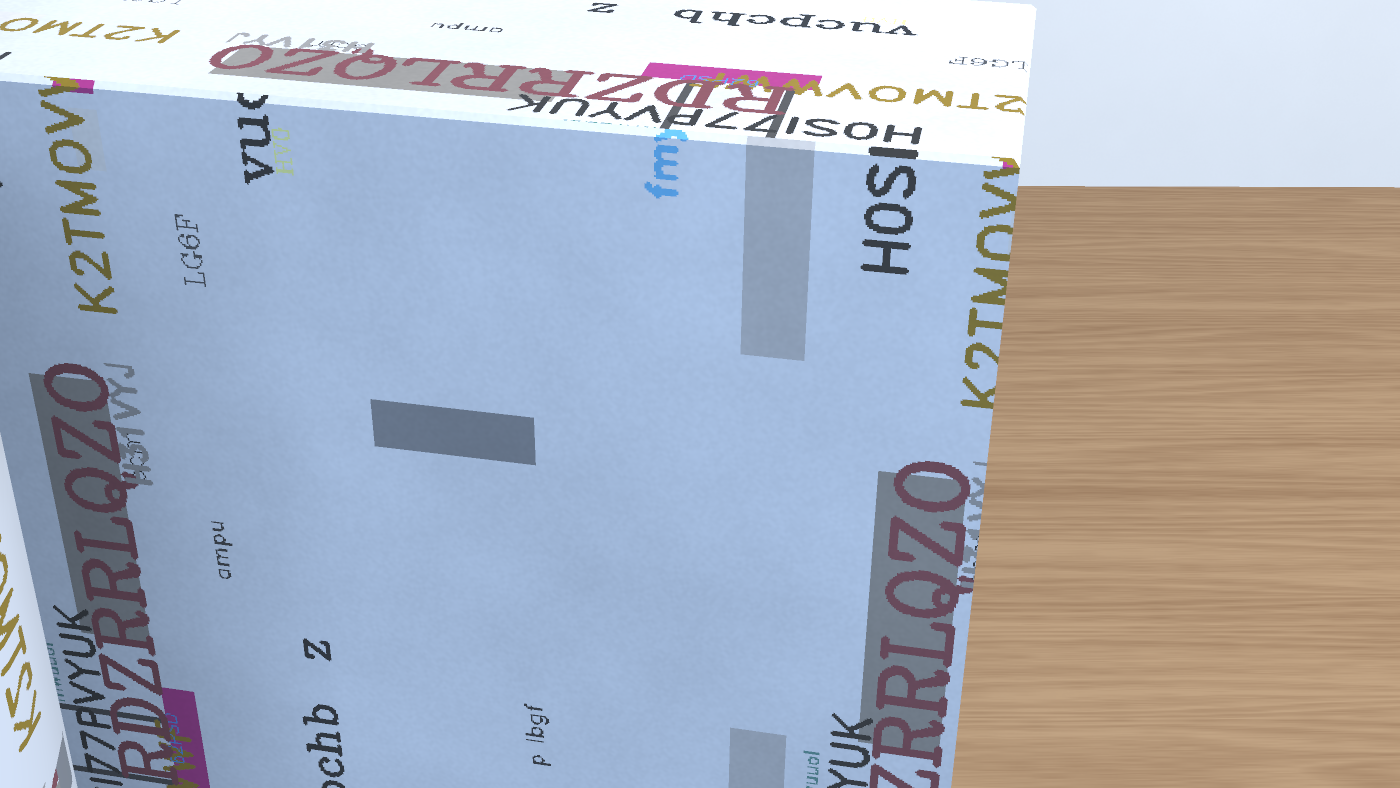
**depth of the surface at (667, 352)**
approx. 22 centimetres

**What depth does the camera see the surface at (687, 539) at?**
approx. 23 centimetres

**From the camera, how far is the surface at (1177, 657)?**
approx. 37 centimetres

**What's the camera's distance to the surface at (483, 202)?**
approx. 21 centimetres

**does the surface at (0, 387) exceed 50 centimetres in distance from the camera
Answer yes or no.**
no

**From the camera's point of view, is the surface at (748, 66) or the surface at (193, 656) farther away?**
the surface at (193, 656)

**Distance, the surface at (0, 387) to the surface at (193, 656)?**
approx. 5 centimetres

